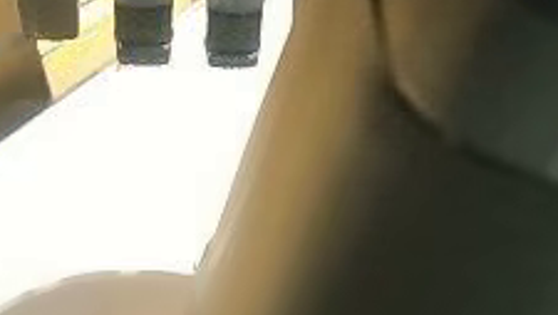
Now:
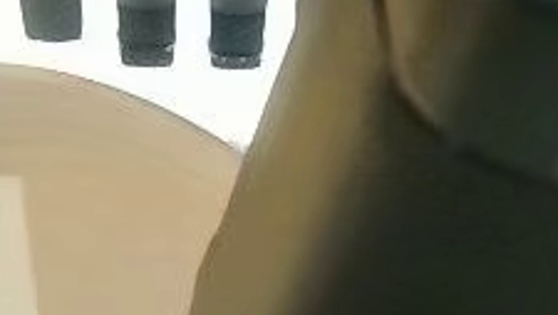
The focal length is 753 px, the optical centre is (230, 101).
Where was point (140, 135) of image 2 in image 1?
out of view
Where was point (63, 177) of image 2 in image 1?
out of view
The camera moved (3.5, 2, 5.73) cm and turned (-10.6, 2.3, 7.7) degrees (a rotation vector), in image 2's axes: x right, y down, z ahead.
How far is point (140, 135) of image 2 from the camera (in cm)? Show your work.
Match in image 1: out of view, so can't triangulate
Estimated depth ≈ 16.5 cm
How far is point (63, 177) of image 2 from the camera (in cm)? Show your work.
Match in image 1: out of view, so can't triangulate
Estimated depth ≈ 17.8 cm
